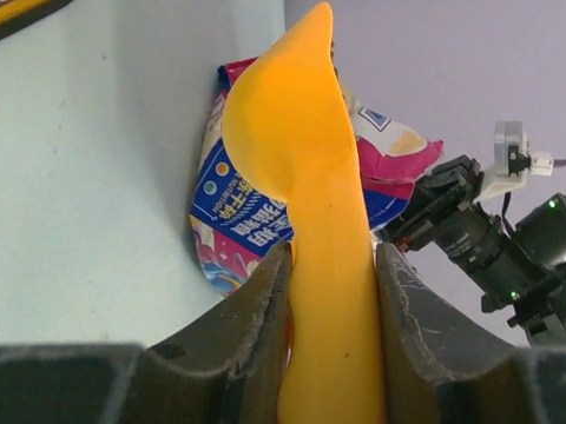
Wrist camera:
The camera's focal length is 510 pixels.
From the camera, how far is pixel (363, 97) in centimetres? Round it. 95 centimeters
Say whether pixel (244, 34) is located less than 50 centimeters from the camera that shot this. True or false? False
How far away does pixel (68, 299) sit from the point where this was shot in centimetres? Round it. 31 centimeters
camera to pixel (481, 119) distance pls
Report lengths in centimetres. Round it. 90 centimeters
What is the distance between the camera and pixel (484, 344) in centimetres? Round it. 7 centimeters
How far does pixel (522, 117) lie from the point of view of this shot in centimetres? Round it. 88 centimeters
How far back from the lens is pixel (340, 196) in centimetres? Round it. 14 centimeters
